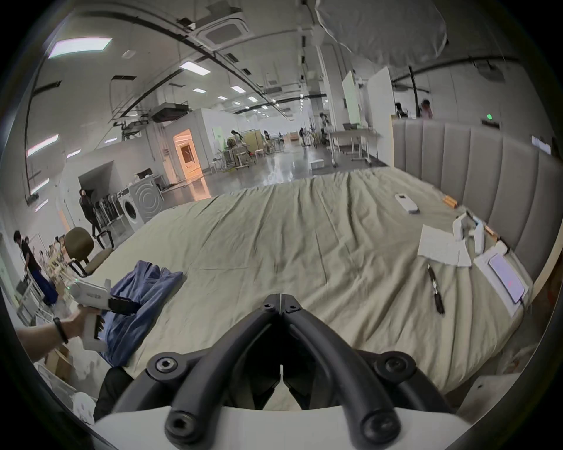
The camera is separated from point (251, 136) by 6.36 m.
Of the pair point (194, 131) and point (355, 214), the one farther out is point (194, 131).
Measured from the camera, point (352, 131) is 2.76 m away.
From the camera's viewpoint, the closer of point (279, 100) and point (233, 185) is point (233, 185).
Relative to the camera, point (317, 100) sits at a depth of 5.93 m.
